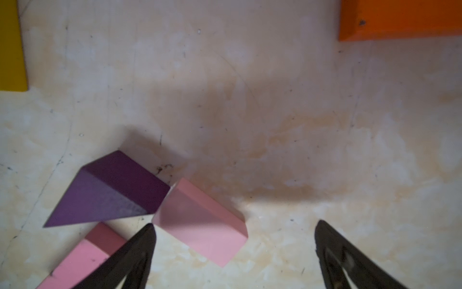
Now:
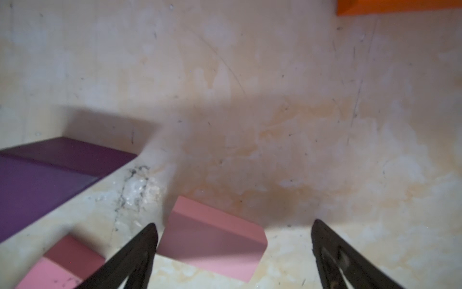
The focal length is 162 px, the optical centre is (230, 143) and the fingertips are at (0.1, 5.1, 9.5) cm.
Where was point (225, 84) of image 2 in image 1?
[241, 97]
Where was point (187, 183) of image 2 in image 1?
[205, 180]
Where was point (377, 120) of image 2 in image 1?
[371, 130]
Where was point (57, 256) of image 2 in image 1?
[94, 239]
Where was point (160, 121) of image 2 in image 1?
[185, 127]
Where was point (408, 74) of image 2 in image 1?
[399, 91]
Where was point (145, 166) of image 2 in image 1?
[170, 164]
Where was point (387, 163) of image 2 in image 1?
[379, 168]
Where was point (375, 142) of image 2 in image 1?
[369, 149]
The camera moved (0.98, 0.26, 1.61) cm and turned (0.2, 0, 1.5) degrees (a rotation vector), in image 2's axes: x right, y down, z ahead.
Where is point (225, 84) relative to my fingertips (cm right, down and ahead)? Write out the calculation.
Match in image 1: (241, 97)
Lens distortion: small
With the camera's turn undone = (241, 97) rotated by (-0.2, 0, -1.5) degrees = (240, 97)
Disparity in x = 240 - 225 = 15 px
Pixels from centre = 240 - 230 = 10 px
Depth = (focal length * move right - pixels from centre * move ahead) / disparity = (162 * 0.98 - 10 * 1.61) / 15 = (158.76 - 16.1) / 15 = 142.66 / 15 = 9.5 cm
Right of the camera ~ -0.3 cm
Down from the camera ~ -3.2 cm
From the fingertips = (right, down, depth) - fingertips = (-0.3, -3.2, 9.5) - (0.1, 5.1, 9.5) = (-0.4, -8.3, 0.0) cm
Between the fingers? no
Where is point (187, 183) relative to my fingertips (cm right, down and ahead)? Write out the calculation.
Match in image 1: (205, 180)
Lens distortion: small
With the camera's turn undone = (205, 180) rotated by (-0.2, 0, -1.5) degrees = (206, 181)
Disparity in x = 206 - 187 = 19 px
Pixels from centre = 206 - 230 = -24 px
Depth = (focal length * move right - pixels from centre * move ahead) / disparity = (162 * 0.98 - (-24) * 1.61) / 19 = (158.76 - (-38.64)) / 19 = 197.4 / 19 = 10.4 cm
Right of the camera ~ -2.8 cm
Down from the camera ~ 2.4 cm
From the fingertips = (right, down, depth) - fingertips = (-2.8, 2.4, 10.4) - (0.1, 5.1, 9.5) = (-2.9, -2.7, 0.9) cm
Between the fingers? no
